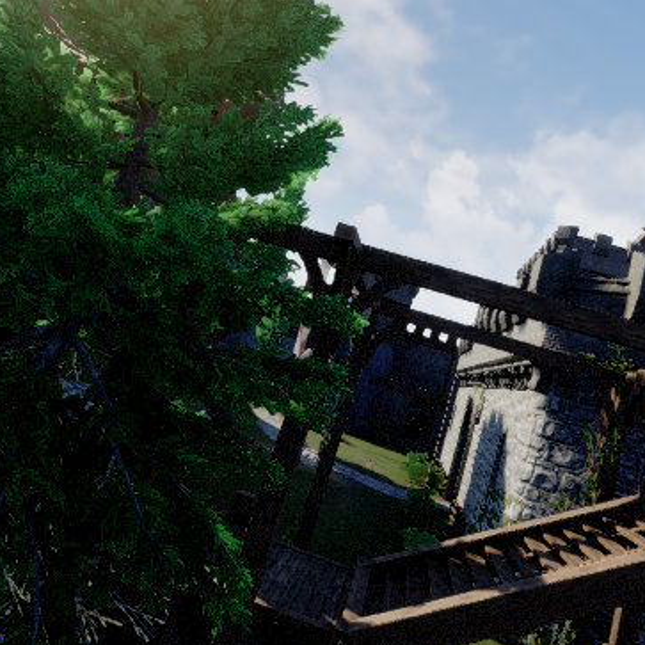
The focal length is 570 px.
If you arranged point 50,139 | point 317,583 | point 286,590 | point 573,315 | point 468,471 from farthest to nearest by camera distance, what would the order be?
point 468,471
point 317,583
point 286,590
point 573,315
point 50,139

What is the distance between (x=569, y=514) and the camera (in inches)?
450

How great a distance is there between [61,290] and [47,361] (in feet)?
4.88

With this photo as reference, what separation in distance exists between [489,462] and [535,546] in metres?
14.7

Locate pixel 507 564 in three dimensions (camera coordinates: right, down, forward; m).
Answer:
(3.33, 4.21, 10.52)

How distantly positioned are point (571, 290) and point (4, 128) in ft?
55.3

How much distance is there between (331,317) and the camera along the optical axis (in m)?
4.75

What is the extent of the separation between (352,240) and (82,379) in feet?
47.8

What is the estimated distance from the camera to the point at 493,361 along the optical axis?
28095 mm

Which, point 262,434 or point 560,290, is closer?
point 560,290

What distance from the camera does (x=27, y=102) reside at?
13.6ft

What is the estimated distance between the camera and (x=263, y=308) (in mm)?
5241

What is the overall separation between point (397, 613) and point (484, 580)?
1875 millimetres

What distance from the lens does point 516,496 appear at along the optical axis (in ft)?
60.8

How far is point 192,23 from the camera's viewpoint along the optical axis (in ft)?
13.9

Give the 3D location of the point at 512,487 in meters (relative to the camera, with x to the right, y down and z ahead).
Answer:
(6.41, 5.39, 19.34)

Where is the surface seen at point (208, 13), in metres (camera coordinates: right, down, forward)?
(-0.92, -2.53, 4.44)

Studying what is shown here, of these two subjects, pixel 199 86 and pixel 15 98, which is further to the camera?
pixel 199 86

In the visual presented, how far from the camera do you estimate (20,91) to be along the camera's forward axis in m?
4.05

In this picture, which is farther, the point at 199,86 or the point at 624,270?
the point at 624,270

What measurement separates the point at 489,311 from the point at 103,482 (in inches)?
1172

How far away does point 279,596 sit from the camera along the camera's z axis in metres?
9.84

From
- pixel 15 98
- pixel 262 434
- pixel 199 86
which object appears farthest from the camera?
pixel 262 434
